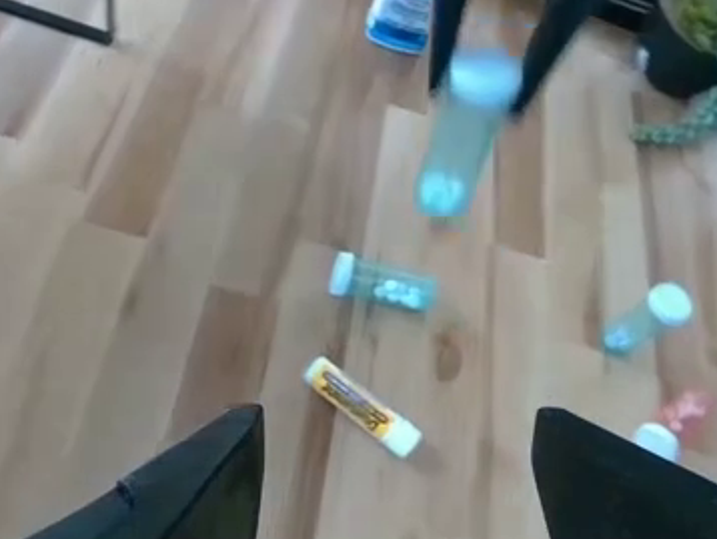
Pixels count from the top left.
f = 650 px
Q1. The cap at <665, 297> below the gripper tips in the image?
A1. no

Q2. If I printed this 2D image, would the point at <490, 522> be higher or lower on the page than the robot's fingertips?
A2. lower

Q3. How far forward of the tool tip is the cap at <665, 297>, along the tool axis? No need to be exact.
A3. 289 mm

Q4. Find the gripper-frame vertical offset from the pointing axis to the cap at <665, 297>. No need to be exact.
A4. down by 66 mm

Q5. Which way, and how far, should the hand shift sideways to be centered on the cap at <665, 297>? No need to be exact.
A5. right by 184 mm

